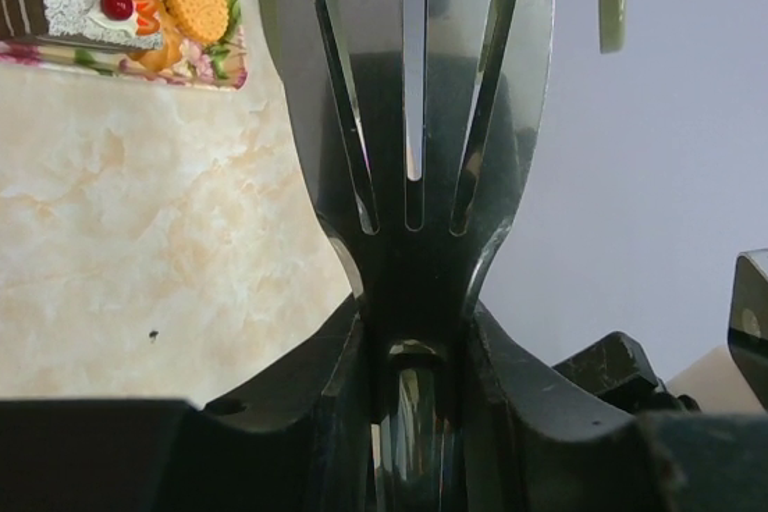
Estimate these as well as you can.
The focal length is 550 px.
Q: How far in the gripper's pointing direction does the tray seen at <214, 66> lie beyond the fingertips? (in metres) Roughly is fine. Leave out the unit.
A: 0.24
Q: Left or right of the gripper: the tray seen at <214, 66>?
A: left
